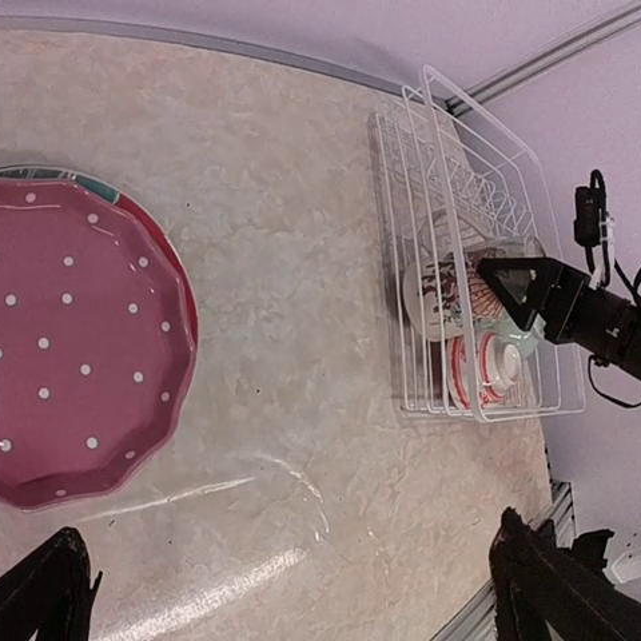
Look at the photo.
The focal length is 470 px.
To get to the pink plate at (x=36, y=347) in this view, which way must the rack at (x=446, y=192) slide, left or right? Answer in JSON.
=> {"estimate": "left"}
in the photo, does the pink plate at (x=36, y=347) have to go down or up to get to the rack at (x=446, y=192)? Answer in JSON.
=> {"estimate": "up"}
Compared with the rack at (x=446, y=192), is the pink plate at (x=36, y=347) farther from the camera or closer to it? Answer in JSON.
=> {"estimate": "closer"}
